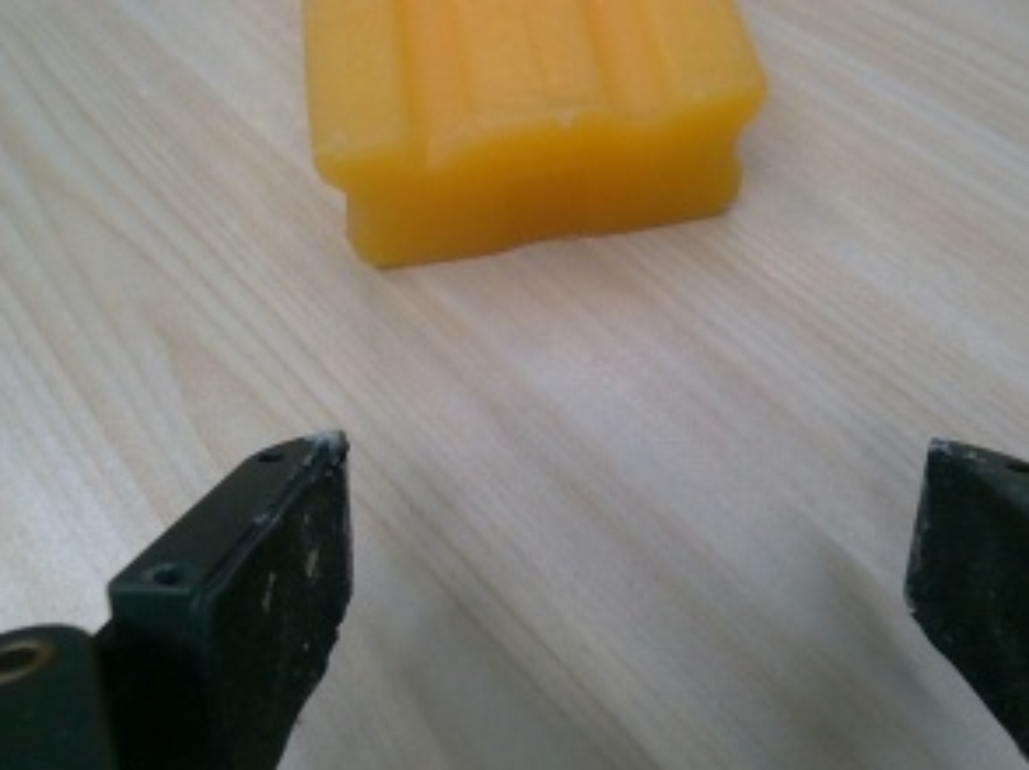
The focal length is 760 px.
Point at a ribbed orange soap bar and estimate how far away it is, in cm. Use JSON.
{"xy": [523, 120], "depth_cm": 11.5}
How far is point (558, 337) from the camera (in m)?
0.134
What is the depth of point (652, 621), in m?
0.113
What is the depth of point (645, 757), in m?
0.106
